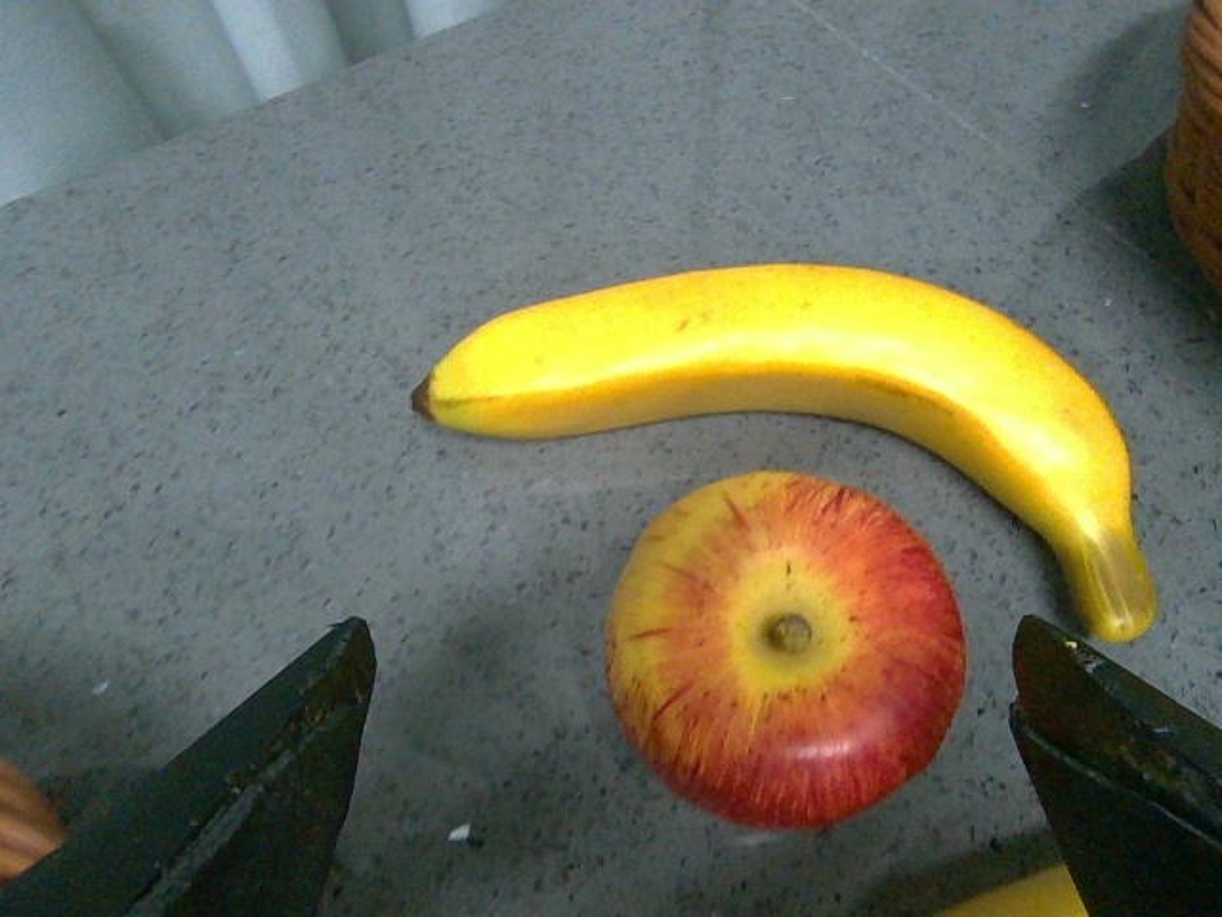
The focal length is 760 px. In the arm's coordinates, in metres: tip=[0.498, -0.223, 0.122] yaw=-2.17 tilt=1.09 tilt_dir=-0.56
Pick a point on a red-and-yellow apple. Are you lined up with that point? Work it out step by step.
Red-and-yellow apple: pixel (787, 654)
Where the gripper would land, going straight down: (671, 701)
Gap right in the image ≈ 0.021 m
Gap up in the image ≈ 0.008 m
Image right, in the arm's axes = (cos(yaw), sin(yaw)) = (cos(-2.17), sin(-2.17)) = (-0.564, -0.826)
Image up, in the arm's axes = (-sin(yaw), cos(yaw)) = (0.826, -0.564)
Move = gap right · image right + gap up · image up = 0.021 · (-0.564, -0.826) + 0.008 · (0.826, -0.564) = (-0.005, -0.022) m
Goal = tip + move = (0.498, -0.223) + (-0.005, -0.022) = (0.493, -0.245) m
Length of the move = √((-0.005)² + (-0.022)²) = 0.023 m
Lined up (within 0.02 m)? 0.023 ≥ 0.02, so no
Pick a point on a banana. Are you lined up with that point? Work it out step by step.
Banana: pixel (875, 348)
Where the gripper would land, going straight down: (671, 701)
Gap right in the image ≈ 0.056 m
Gap up in the image ≈ 0.097 m
Image right, in the arm's axes = (cos(yaw), sin(yaw)) = (cos(-2.17), sin(-2.17)) = (-0.564, -0.826)
Image up, in the arm's axes = (-sin(yaw), cos(yaw)) = (0.826, -0.564)
Move = gap right · image right + gap up · image up = 0.056 · (-0.564, -0.826) + 0.097 · (0.826, -0.564) = (0.049, -0.101) m
Goal = tip + move = (0.498, -0.223) + (0.049, -0.101) = (0.547, -0.324) m
Length of the move = √(0.049² + (-0.101)²) = 0.112 m
Lined up (within 0.02 m)? 0.112 ≥ 0.02, so no
